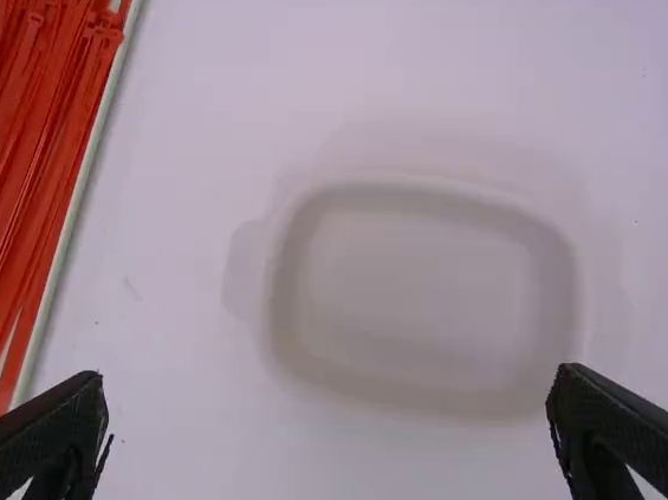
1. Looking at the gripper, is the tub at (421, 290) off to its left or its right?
right
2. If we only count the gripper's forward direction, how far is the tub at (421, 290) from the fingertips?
approx. 19.1 cm
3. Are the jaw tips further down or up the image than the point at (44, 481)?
up
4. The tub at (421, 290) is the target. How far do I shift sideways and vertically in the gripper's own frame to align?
6.1 cm right, 10.3 cm down
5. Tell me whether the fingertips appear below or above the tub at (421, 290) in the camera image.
below
